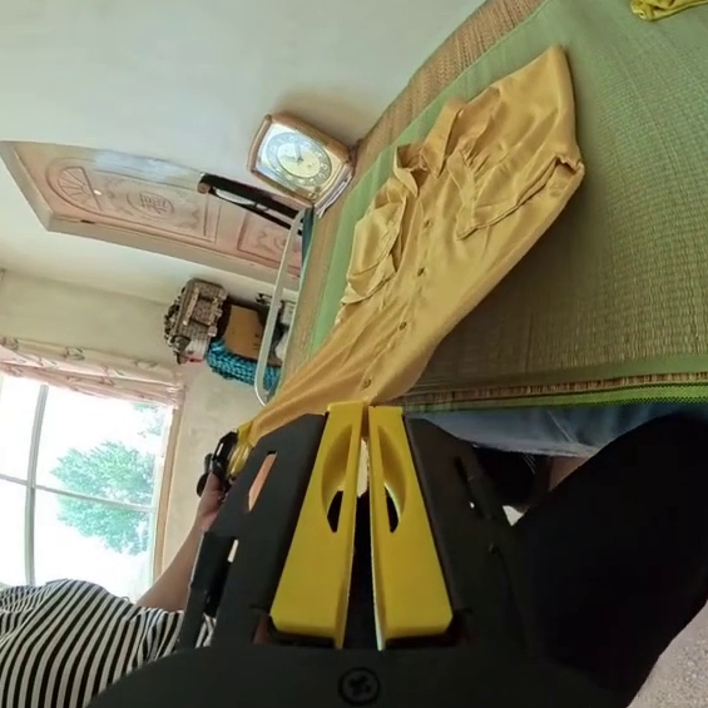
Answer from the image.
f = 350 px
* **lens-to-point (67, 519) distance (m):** 2.2
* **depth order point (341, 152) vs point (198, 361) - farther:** point (198, 361)
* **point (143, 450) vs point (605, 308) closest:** point (605, 308)
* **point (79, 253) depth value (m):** 2.0
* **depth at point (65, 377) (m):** 2.3
